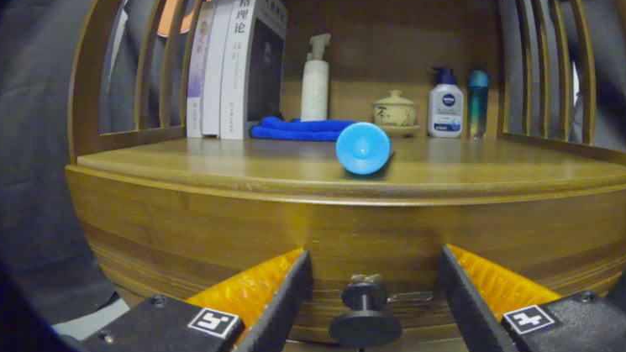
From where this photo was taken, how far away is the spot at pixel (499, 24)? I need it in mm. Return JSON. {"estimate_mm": 347}
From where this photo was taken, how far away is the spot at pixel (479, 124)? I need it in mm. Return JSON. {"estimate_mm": 412}
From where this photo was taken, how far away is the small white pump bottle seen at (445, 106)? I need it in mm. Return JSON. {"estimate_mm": 399}
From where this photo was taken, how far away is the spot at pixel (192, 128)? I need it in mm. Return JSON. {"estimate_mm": 365}
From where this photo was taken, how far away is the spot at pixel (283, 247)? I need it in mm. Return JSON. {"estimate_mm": 151}
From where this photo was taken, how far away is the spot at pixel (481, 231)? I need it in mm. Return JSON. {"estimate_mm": 127}
